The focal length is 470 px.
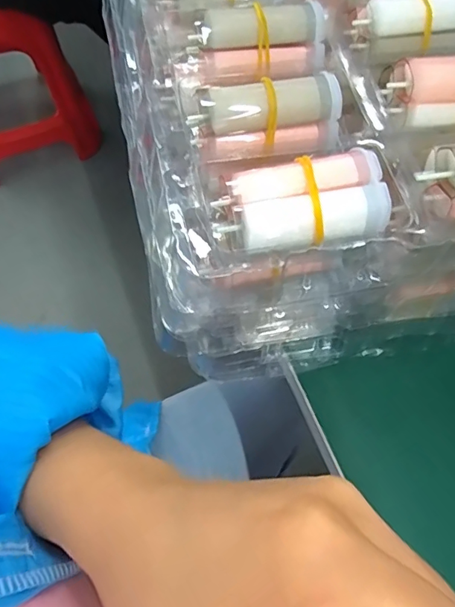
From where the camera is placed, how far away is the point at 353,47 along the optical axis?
0.259m

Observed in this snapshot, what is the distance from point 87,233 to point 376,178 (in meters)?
1.087

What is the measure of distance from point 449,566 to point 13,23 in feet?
3.538

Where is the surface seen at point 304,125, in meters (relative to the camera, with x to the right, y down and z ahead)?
(0.036, -0.084, 0.217)

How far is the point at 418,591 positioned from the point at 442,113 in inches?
8.10

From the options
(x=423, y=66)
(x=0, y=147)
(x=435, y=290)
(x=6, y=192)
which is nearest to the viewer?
(x=423, y=66)

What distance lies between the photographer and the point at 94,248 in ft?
3.913

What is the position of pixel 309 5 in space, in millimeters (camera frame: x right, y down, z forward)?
(42, -152, 231)

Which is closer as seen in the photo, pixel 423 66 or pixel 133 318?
pixel 423 66

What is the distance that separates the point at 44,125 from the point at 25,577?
3.436 feet

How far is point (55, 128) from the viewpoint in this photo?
3.417ft

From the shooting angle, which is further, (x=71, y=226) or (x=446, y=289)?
(x=71, y=226)

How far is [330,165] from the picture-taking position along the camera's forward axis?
0.632 feet

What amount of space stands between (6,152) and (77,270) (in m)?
0.322

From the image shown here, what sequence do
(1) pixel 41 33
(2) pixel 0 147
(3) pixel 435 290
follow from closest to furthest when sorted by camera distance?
(3) pixel 435 290 → (1) pixel 41 33 → (2) pixel 0 147

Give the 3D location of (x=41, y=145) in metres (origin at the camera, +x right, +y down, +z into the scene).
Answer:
(-0.431, -0.368, 1.069)

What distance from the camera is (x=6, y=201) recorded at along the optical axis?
117.9cm

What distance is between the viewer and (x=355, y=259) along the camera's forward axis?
10.96 inches

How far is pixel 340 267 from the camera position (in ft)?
0.920

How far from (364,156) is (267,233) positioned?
53 mm

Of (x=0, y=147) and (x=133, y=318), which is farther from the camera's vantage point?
(x=133, y=318)

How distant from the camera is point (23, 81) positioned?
120.1 cm

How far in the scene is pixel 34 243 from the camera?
1.193m
